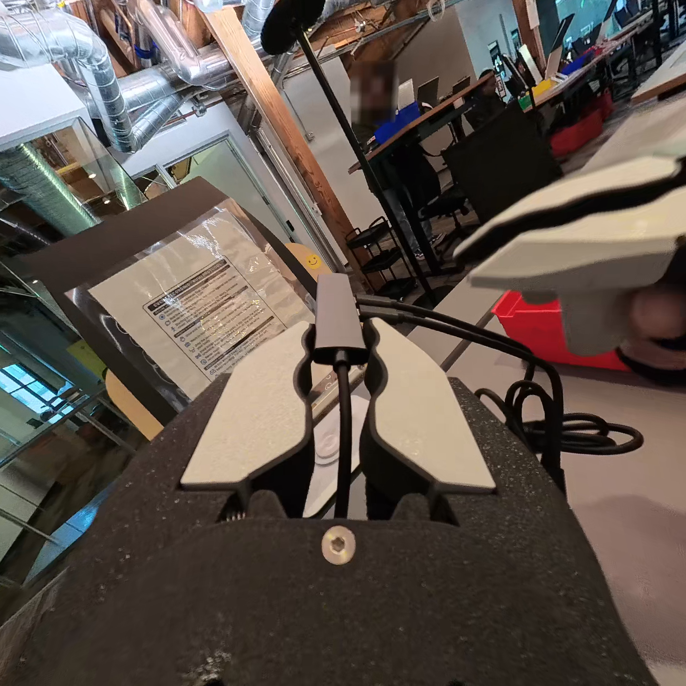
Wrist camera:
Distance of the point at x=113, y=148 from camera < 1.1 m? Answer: nope
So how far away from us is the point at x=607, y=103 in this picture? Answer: 3.68 m
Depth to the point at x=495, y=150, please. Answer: 1.27 m
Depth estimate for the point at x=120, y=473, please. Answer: 3.20 m
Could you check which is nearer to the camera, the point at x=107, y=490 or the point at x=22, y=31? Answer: the point at x=22, y=31
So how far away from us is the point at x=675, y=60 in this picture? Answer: 1.35 m
